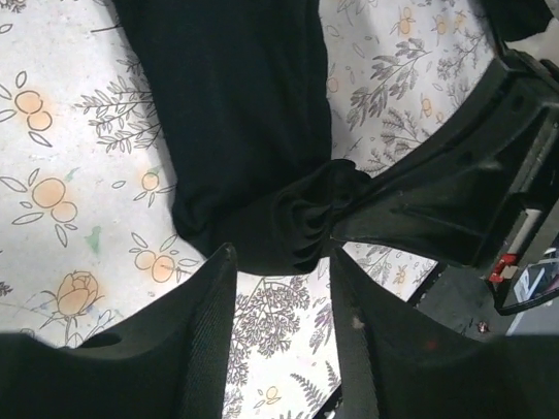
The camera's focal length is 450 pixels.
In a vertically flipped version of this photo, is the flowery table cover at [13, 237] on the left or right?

left

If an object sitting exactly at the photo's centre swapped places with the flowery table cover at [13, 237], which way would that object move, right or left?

left

